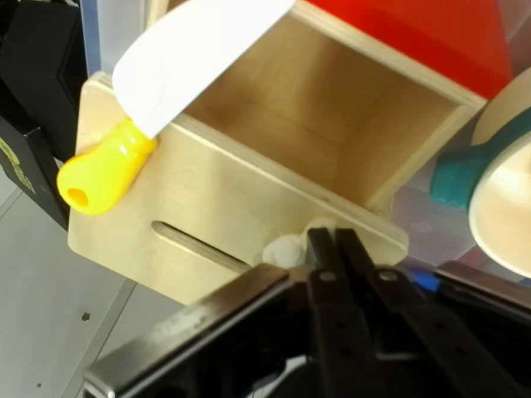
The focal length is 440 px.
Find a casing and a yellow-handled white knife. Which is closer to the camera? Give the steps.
Casing: at (219, 193), depth ≈ 19.1 cm
Yellow-handled white knife: at (189, 65), depth ≈ 14.1 cm
Comparison: 14.1 < 19.1
Closer: yellow-handled white knife
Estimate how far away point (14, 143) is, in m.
0.520
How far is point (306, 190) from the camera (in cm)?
17.4
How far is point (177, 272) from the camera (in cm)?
25.7
